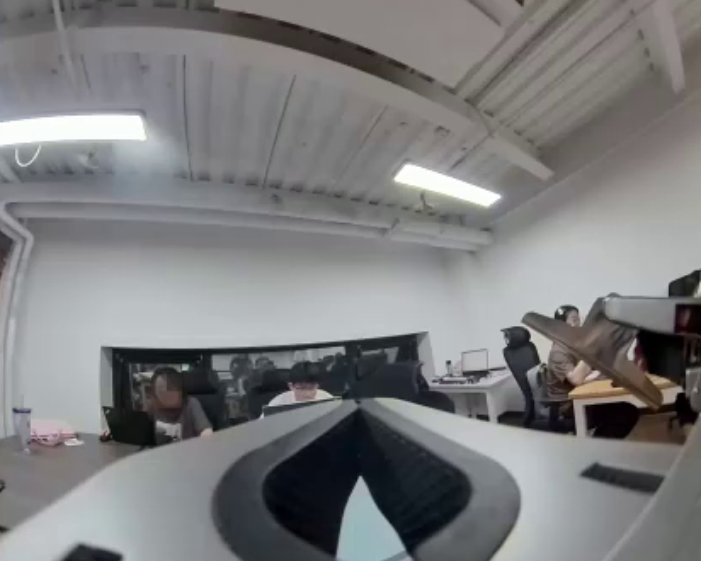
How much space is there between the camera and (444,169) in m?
2.367

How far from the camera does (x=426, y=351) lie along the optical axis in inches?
117.96

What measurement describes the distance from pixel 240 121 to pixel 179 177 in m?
0.845

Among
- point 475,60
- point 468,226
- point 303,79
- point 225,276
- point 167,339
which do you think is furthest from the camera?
point 468,226

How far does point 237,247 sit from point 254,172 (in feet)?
2.291

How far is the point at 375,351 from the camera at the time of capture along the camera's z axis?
274.2 cm

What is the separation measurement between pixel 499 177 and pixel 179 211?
320.6 cm

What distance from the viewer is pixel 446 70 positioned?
113.5cm

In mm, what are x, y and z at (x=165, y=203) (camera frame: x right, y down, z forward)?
(-1296, -549, 1517)

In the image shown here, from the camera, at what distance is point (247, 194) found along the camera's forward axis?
1.807m

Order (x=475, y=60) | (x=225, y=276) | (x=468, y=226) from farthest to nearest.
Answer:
1. (x=468, y=226)
2. (x=225, y=276)
3. (x=475, y=60)

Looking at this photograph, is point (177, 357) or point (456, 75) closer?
point (456, 75)

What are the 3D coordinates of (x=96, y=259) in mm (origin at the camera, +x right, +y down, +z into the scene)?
(-2133, -175, 1593)

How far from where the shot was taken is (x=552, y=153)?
2.139 m

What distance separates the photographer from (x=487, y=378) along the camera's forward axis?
2.252 metres

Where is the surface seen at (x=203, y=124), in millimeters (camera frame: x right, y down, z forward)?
(-1013, -1091, 1461)

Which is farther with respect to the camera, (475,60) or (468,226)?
(468,226)

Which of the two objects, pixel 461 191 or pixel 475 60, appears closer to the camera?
pixel 475 60

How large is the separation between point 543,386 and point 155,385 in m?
2.438

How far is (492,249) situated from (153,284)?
366.1cm

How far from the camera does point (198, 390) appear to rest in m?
1.627

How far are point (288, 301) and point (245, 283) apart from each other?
42.6cm

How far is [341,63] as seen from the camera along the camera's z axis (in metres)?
1.078
